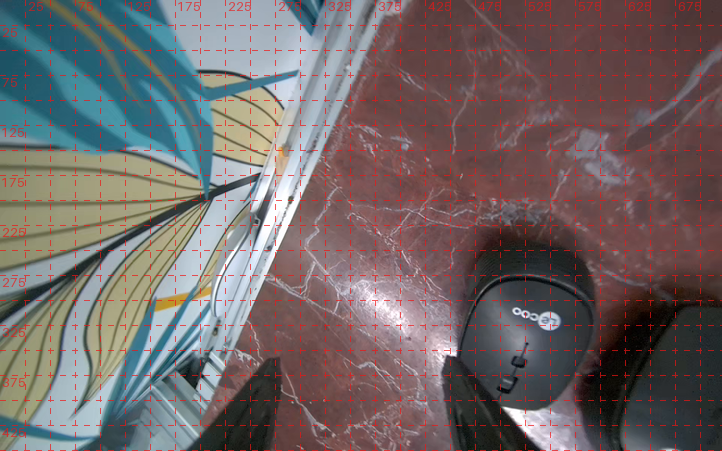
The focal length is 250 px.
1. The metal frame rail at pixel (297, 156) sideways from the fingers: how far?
left 5.1 cm
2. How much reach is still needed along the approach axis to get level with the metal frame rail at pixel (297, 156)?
14.5 cm
